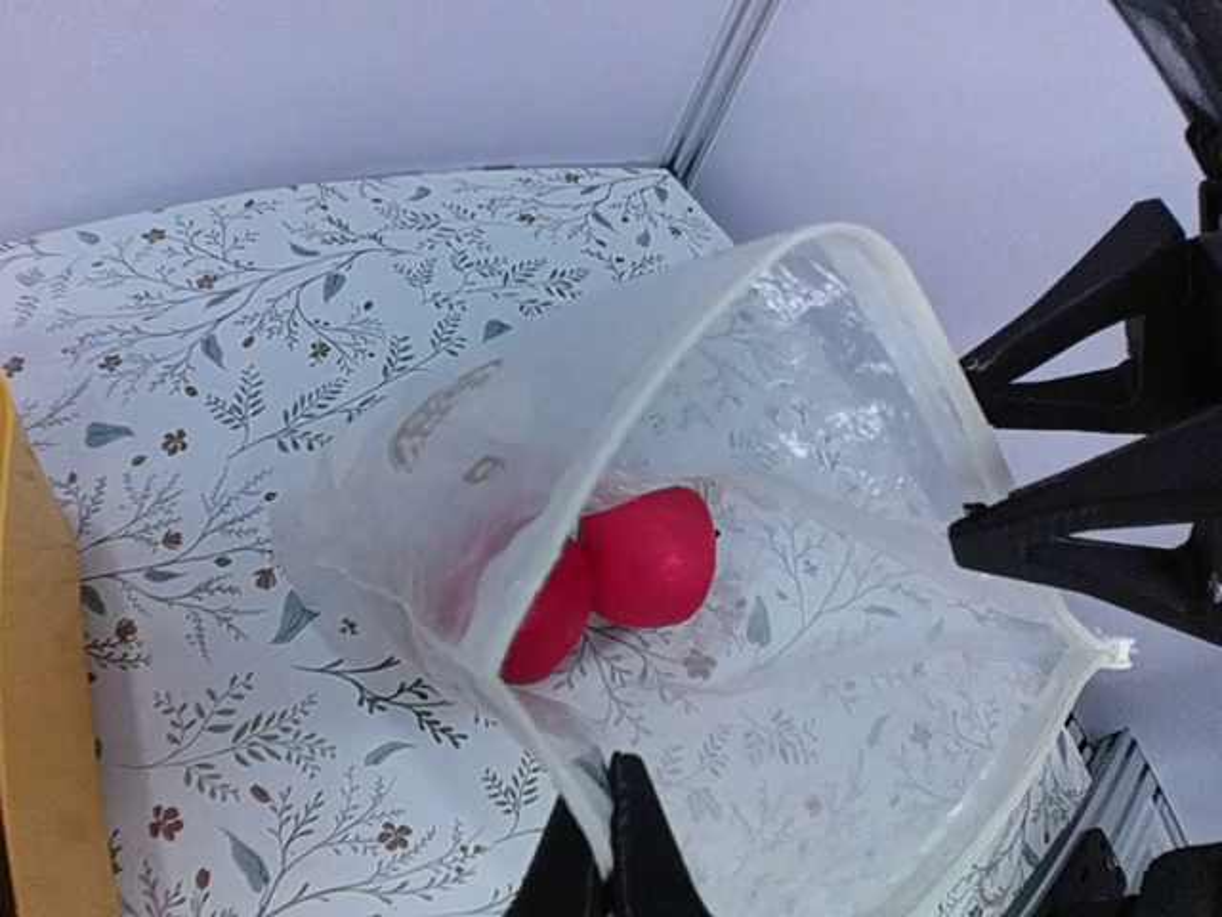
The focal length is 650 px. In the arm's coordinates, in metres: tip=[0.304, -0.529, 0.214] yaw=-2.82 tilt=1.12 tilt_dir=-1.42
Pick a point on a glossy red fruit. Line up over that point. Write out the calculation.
Glossy red fruit: pixel (548, 635)
Going straight down, the gripper lands at: (451, 834)
Error right in the image ~ 0.028 m
Error up in the image ~ 0.083 m
Image right, in the arm's axes = (cos(yaw), sin(yaw)) = (cos(-2.82), sin(-2.82)) = (-0.949, -0.316)
Image up, in the arm's axes = (-sin(yaw), cos(yaw)) = (0.316, -0.949)
Move = error right * image right + error up * image up = 0.028 * (-0.949, -0.316) + 0.083 * (0.316, -0.949) = (0.000, -0.088) m
Target = tip + move = (0.304, -0.529) + (0.000, -0.088) = (0.304, -0.617) m
Length of the move = sqrt(0.000**2 + (-0.088)**2) = 0.088 m
Already lined up (within 0.02 m)? 0.088 >= 0.02, so no
